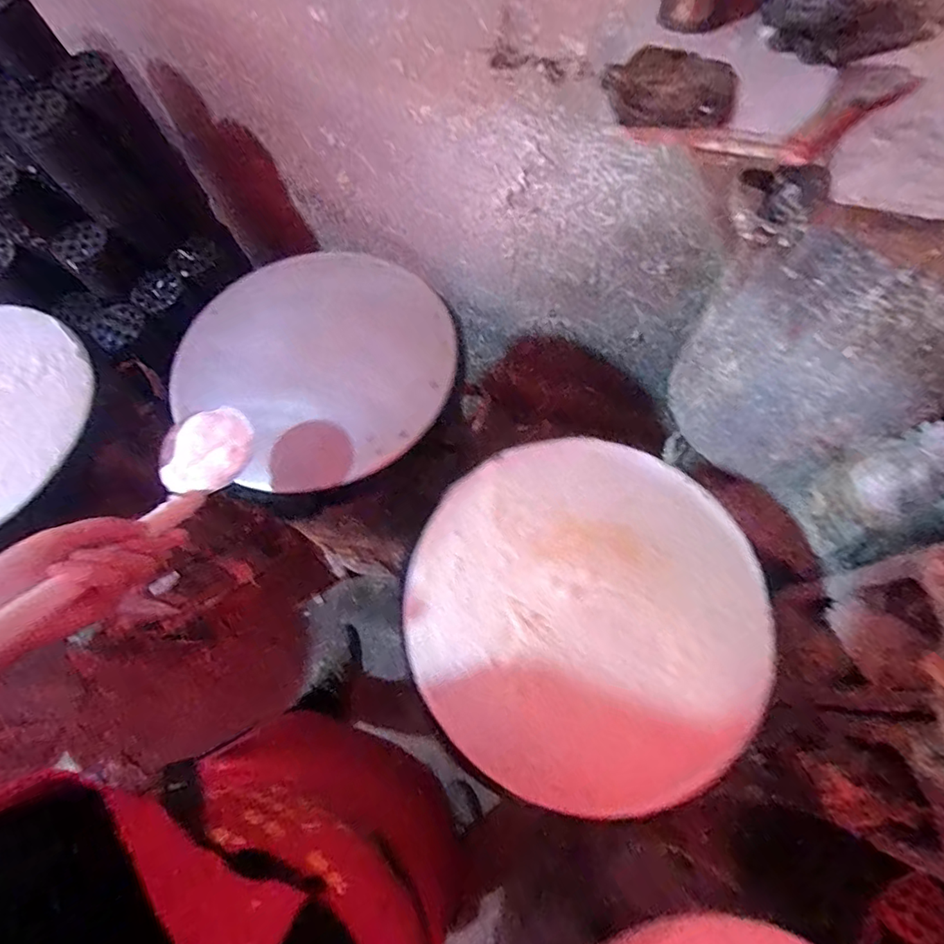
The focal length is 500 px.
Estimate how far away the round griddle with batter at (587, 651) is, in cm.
53.3
